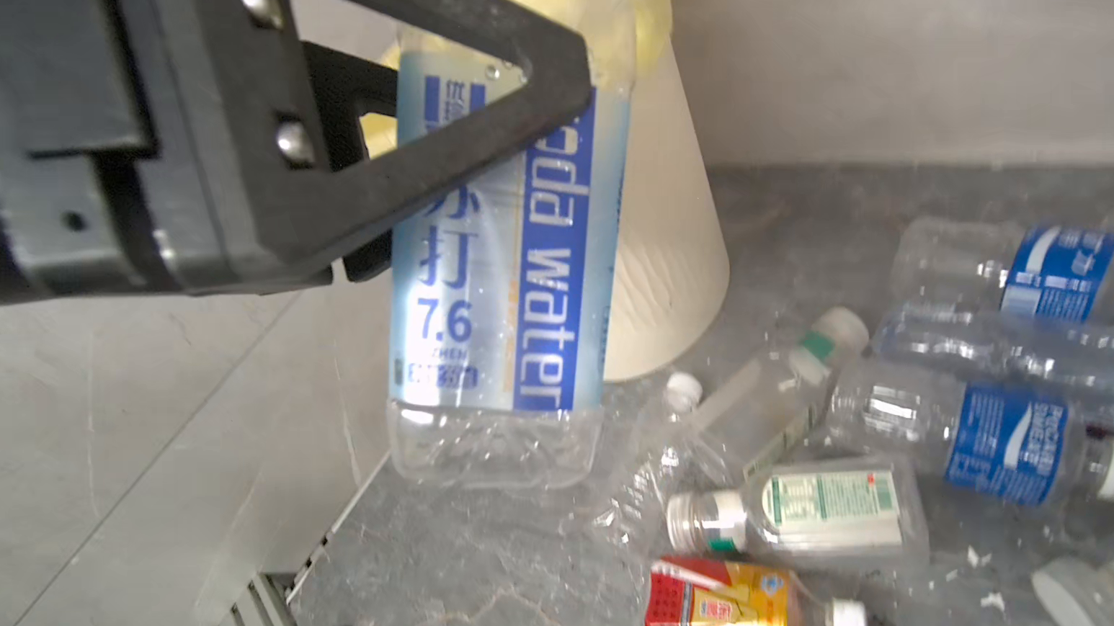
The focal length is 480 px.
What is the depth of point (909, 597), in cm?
30.7
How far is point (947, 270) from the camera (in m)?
0.353
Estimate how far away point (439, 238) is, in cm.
11.3
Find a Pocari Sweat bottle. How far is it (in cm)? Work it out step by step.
Location: (1002, 439)
Endpoints: (982, 493), (1013, 388)
Size in the image = √((1013 − 982)² + (493 − 388)²) = 109 px
Physical size ≈ 6.1 cm
Depth = focal length × physical size / size in the image = 480 × 6.1 / 109 = 26.9 cm
